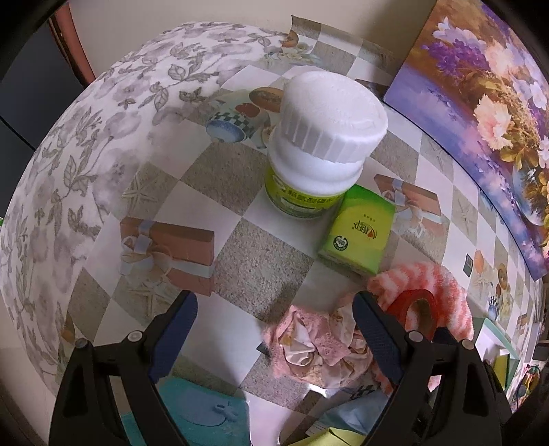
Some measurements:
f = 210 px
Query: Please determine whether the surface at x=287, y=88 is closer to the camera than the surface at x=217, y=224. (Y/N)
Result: Y.
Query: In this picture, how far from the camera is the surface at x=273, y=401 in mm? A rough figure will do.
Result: 135 millimeters.
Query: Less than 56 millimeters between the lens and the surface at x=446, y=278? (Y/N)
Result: N.
